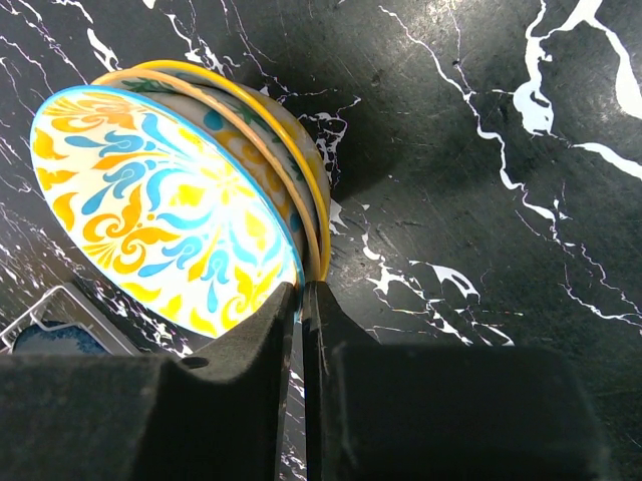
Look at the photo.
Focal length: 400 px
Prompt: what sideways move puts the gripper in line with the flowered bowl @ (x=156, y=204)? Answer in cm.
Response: The side-to-side move that centers the gripper on the flowered bowl @ (x=156, y=204) is 7.3 centimetres to the left.

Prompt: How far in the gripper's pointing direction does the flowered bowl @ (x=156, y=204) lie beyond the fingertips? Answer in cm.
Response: The approach-axis offset between the TCP and the flowered bowl @ (x=156, y=204) is 5.9 centimetres.

